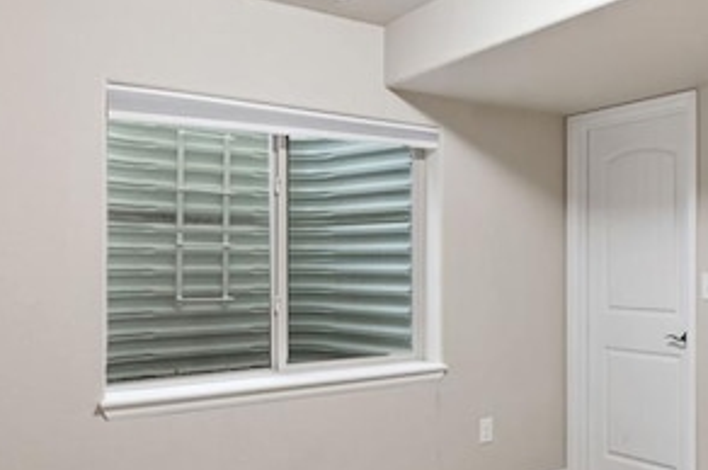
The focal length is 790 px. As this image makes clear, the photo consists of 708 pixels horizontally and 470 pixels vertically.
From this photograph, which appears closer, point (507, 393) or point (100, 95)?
point (100, 95)

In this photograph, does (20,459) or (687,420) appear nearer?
(20,459)

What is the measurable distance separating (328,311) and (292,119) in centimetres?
118

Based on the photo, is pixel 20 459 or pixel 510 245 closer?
pixel 20 459

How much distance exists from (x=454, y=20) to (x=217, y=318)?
166cm

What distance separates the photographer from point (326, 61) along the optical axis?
3.50 metres

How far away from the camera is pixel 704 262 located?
338 cm

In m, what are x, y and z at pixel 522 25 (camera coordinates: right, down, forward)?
(0.59, -0.73, 2.72)

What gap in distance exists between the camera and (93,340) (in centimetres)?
301

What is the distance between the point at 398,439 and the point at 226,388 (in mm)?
868

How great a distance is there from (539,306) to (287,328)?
1.36m

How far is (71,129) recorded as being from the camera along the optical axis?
300 cm

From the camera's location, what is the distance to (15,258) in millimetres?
2888

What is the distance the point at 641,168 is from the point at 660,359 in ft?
3.20

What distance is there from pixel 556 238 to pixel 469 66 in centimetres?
133

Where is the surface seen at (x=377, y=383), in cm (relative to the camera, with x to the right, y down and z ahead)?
(12, 68, 359)

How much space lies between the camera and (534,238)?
4075 millimetres

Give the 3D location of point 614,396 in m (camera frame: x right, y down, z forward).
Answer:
(1.38, 0.85, 3.99)

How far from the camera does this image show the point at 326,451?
3459mm

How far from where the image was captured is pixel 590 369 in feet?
13.5

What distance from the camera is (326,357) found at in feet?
13.7
